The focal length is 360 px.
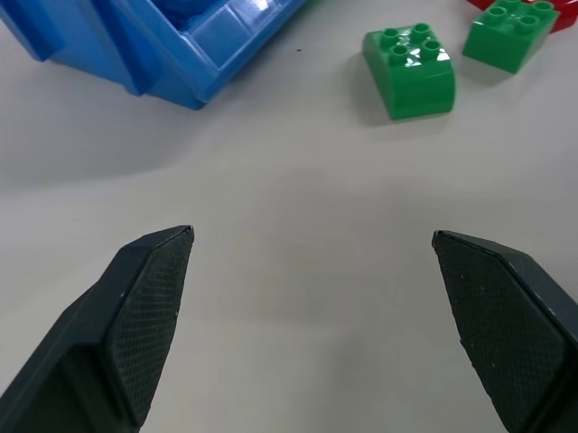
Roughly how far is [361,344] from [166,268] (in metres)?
0.066

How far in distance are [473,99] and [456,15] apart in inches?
3.05

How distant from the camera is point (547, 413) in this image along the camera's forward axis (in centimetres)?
6.0

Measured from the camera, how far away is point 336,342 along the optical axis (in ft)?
0.377

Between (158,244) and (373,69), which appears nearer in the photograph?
(158,244)

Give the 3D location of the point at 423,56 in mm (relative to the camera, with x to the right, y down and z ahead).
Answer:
(65, -78, 171)

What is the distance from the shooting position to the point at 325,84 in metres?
0.201

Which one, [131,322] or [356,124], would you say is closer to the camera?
[131,322]

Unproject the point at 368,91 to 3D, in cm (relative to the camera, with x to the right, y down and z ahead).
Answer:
(4.3, -6.9, 19.4)

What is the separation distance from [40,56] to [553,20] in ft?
0.993

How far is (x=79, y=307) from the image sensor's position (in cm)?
6.2

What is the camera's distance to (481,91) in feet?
0.602

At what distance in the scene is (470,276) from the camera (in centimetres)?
8.3

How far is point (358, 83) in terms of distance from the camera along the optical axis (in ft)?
0.651

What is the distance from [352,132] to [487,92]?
0.074 m

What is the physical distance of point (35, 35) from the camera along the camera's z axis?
224mm

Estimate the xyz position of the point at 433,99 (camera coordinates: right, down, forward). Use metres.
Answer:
(0.070, -0.057, 0.170)

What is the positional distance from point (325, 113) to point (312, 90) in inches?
0.80

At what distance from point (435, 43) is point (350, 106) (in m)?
0.050

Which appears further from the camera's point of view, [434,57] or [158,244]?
[434,57]

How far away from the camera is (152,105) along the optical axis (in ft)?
0.700
